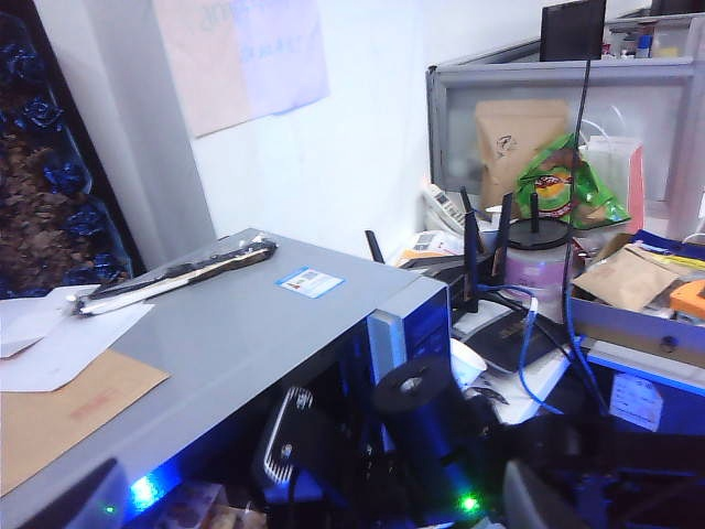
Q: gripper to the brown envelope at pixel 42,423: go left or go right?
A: Hmm, left.
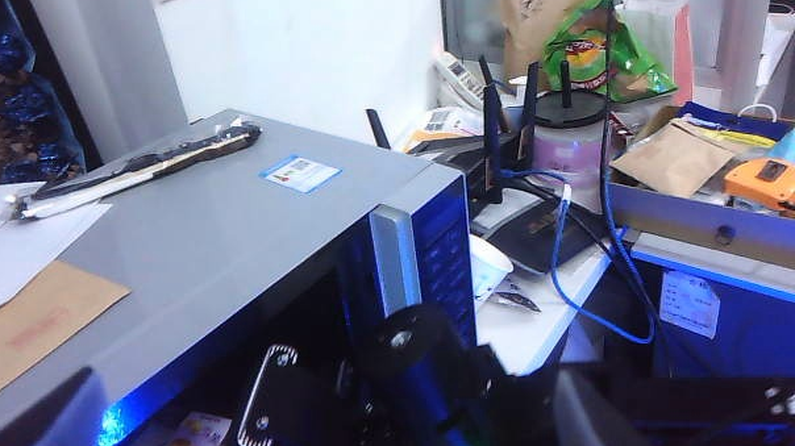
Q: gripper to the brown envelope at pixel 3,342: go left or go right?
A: Hmm, left.
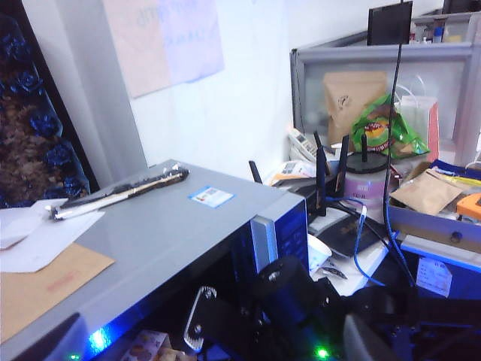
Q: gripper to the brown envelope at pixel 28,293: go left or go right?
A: Hmm, left.
